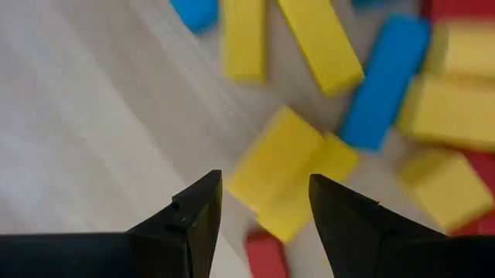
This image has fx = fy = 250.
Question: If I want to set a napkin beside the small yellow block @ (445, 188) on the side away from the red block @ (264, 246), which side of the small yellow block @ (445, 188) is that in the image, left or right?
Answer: right

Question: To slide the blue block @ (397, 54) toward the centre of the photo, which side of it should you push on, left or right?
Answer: right

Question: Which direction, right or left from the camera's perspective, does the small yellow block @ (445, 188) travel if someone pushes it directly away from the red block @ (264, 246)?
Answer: right

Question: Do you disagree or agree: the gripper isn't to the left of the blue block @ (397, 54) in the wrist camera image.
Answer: disagree

